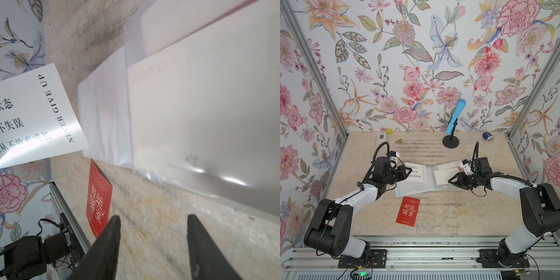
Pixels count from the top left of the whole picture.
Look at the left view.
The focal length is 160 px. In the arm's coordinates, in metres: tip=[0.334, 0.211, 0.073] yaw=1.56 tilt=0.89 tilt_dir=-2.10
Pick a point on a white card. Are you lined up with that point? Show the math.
White card: pixel (29, 110)
Where the gripper would land if it went straight down: (207, 195)
Gap right in the image ≈ -0.145 m
Gap up in the image ≈ 0.070 m
Image right, in the arm's axes = (cos(yaw), sin(yaw)) = (cos(1.56), sin(1.56)) = (0.011, 1.000)
Image up, in the arm's axes = (-sin(yaw), cos(yaw)) = (-1.000, 0.011)
Move = gap right × image right + gap up × image up = -0.145 × (0.011, 1.000) + 0.070 × (-1.000, 0.011) = (-0.072, -0.144) m
New position = tip + move = (0.334, 0.211) + (-0.072, -0.144) = (0.262, 0.067) m
Length of the move = √((-0.072)² + (-0.144)²) = 0.161 m
Lined up (within 0.02 m)? 0.161 ≥ 0.02, so no
